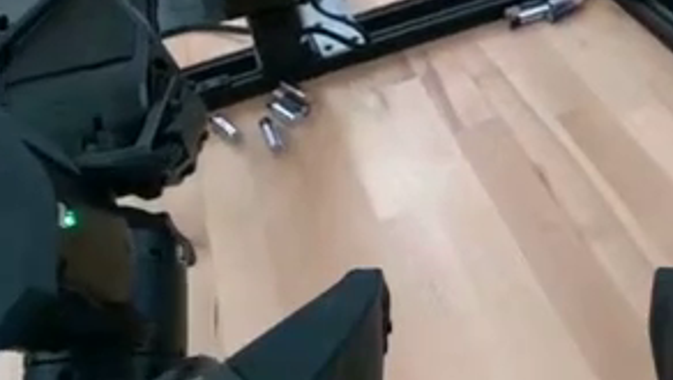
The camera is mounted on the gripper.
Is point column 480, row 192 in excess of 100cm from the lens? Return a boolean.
false
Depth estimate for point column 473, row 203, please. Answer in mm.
Roughly 627mm.
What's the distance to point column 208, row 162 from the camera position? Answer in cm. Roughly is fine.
About 77cm.
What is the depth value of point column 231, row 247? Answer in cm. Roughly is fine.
That's 66cm.
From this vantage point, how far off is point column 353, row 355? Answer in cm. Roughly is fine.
The camera is 8cm from point column 353, row 355.
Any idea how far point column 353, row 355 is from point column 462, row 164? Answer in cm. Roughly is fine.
approx 60cm
